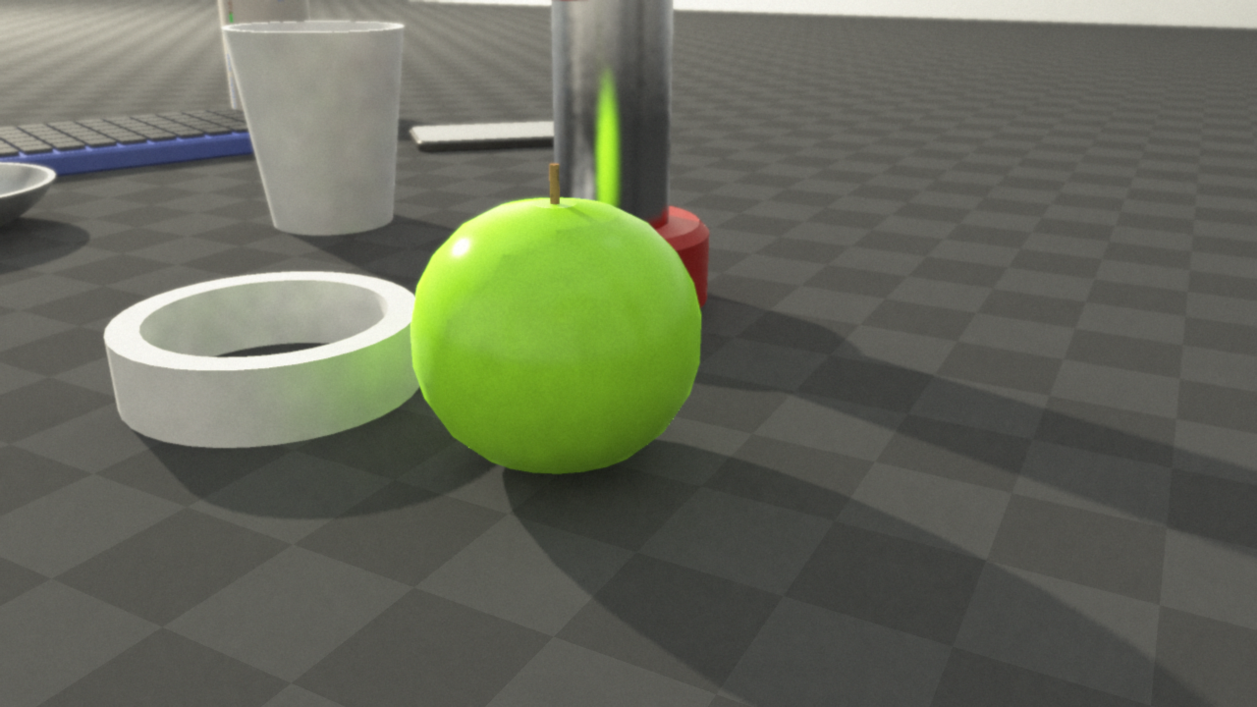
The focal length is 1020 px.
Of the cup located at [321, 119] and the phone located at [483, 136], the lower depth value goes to the cup.
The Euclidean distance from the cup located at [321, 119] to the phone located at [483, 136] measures 26.6 centimetres.
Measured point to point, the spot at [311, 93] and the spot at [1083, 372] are 35.7 centimetres apart.
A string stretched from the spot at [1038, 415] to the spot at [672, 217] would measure 16.1 centimetres.
